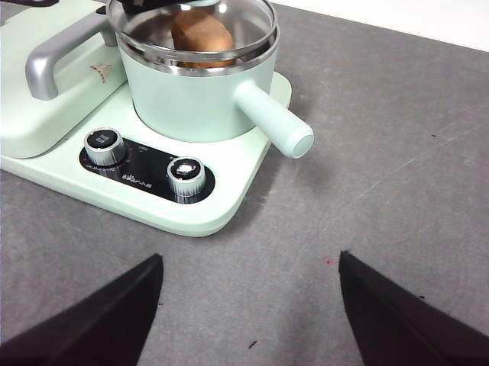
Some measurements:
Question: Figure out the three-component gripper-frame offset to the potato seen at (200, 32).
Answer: 4.9 cm left, then 8.6 cm up, then 26.5 cm forward.

